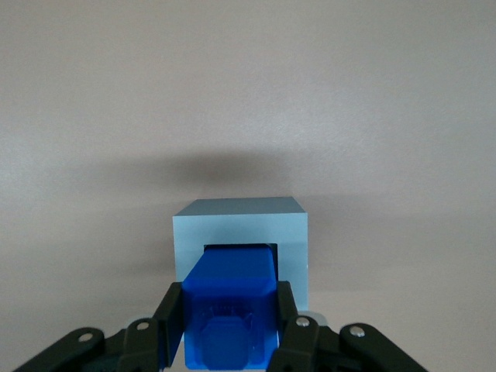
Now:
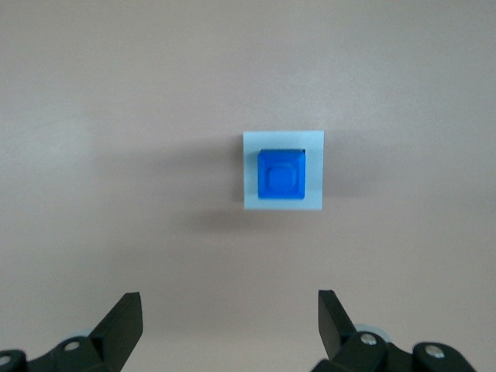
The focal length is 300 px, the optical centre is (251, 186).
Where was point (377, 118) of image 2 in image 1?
[376, 177]
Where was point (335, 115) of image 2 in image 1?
[318, 174]
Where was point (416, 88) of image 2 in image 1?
[428, 136]
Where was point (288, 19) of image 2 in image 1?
[245, 40]
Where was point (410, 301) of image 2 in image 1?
out of view
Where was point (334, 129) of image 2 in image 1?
[317, 195]
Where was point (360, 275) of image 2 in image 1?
out of view
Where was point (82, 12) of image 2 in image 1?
out of view
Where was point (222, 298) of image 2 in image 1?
out of view
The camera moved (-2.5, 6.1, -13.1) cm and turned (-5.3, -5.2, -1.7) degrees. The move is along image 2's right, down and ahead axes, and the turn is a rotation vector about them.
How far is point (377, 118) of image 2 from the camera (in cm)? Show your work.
Match in image 1: (376, 177)
Lens distortion: small
Corrected for the turn = (376, 177) rotated by (5.3, 5.2, 1.7) degrees = (411, 152)
Disparity in x = 411 - 377 = 34 px
Pixels from centre = 411 - 251 = 160 px
Depth = (focal length × move right - pixels from centre × move ahead) / disparity = (300 × (-2.5) - 160 × (-13.1)) / 34 = (-750 - (-2096)) / 34 = 1346 / 34 = 39.6 cm
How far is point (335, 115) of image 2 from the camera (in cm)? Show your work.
Match in image 1: (318, 174)
Lens distortion: small
Corrected for the turn = (318, 174) rotated by (5.3, 5.2, 1.7) degrees = (349, 148)
Disparity in y = 148 - 115 = 33 px
Pixels from centre = 148 - 186 = -38 px
Depth = (focal length × move down - pixels from centre × move ahead) / disparity = (300 × 6.1 - (-38) × (-13.1)) / 33 = (1830 - 497.8) / 33 = 1332.2 / 33 = 40.4 cm
